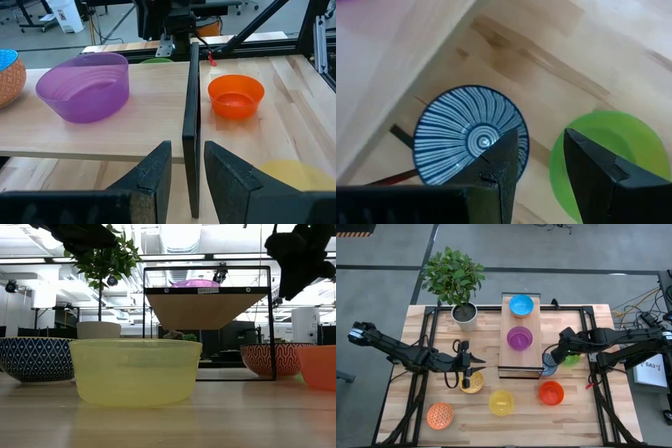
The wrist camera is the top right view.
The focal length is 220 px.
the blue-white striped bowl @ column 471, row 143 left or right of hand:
Left
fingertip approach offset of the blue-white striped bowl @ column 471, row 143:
0.134 m
